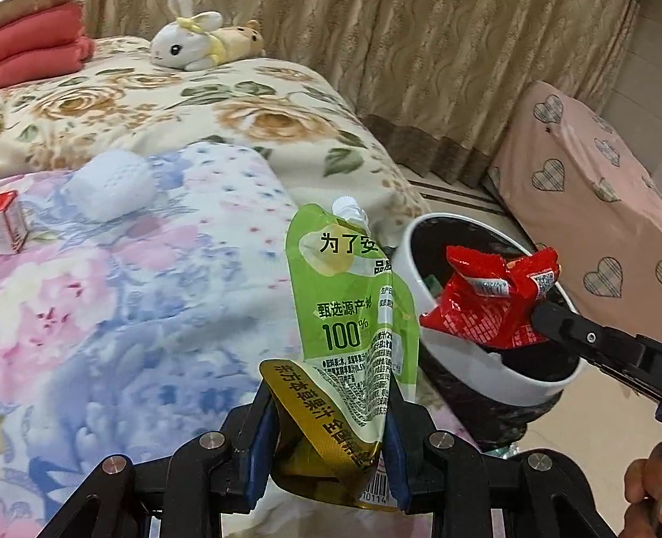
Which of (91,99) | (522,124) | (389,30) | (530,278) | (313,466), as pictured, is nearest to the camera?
(313,466)

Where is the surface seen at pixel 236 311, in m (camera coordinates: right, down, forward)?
(-0.061, 0.027, 0.209)

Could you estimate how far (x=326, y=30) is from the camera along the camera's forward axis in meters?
1.214

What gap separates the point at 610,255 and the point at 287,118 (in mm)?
1445

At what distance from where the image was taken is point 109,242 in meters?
0.228

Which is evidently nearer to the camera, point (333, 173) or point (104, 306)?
point (104, 306)

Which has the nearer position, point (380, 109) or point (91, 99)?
point (91, 99)

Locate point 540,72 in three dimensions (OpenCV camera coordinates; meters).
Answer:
(1.205, -1.162, 1.409)

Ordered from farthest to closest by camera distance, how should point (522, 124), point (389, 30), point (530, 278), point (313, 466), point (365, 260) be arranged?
point (522, 124) → point (389, 30) → point (530, 278) → point (365, 260) → point (313, 466)

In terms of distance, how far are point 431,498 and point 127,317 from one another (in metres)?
0.200

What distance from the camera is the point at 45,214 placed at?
0.229 m

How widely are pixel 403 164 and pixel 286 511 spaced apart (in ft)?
6.129

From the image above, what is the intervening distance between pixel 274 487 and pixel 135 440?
2.96 inches

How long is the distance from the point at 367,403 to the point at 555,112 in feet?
6.281

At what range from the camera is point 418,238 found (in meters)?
0.291

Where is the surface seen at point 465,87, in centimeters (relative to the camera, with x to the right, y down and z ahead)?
(70.1, -95.6, 146.3)

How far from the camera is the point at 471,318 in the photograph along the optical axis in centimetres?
16.6

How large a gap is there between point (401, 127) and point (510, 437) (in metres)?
1.674

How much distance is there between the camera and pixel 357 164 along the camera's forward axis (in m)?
0.463

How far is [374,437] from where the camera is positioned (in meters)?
0.085

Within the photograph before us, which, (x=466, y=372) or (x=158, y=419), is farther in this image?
(x=466, y=372)

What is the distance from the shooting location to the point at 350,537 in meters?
0.124

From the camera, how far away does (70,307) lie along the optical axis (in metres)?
0.175
